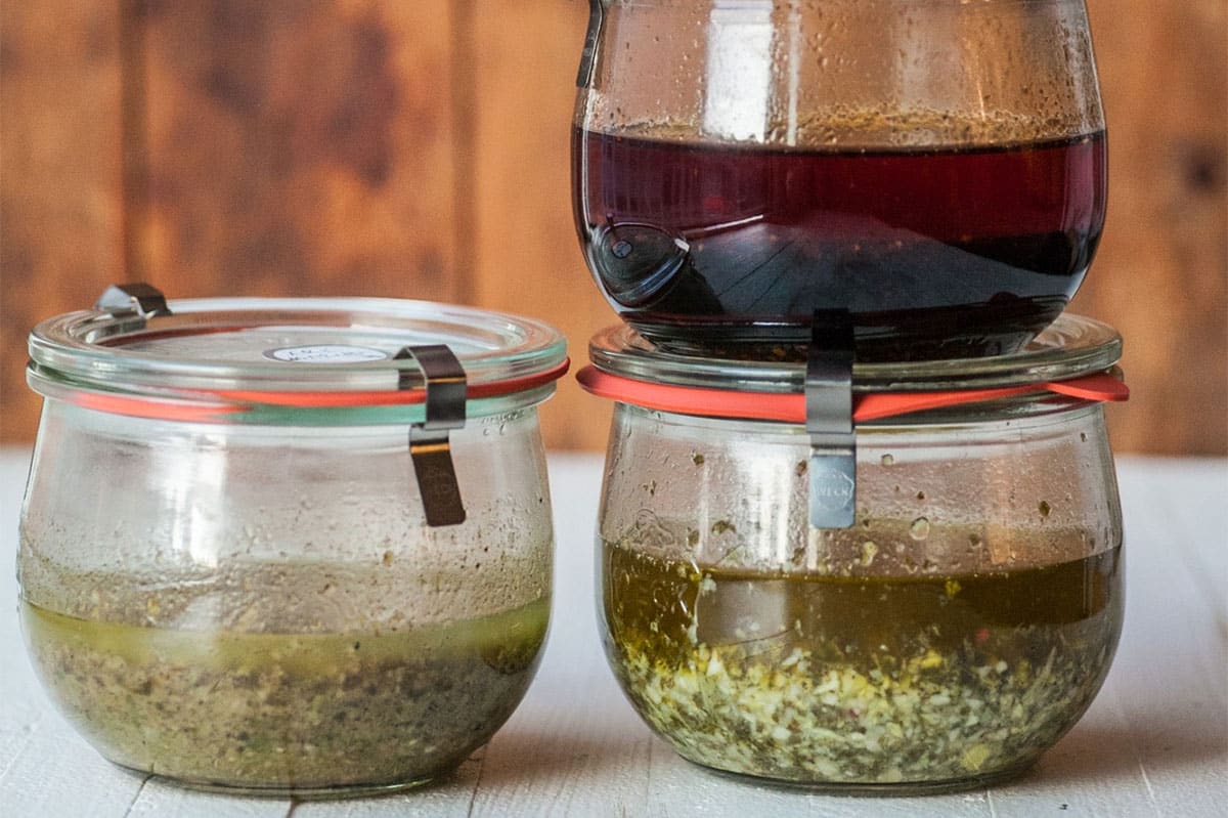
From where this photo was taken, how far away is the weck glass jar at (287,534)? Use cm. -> 41.8 centimeters
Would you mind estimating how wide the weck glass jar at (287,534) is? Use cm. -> 8.4 centimeters
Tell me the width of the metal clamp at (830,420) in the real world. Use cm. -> 0.7 centimeters
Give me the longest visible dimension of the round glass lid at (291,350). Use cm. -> 9.1 centimeters
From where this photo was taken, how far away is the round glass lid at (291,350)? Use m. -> 0.454 meters
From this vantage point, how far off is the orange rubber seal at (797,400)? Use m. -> 0.416 meters
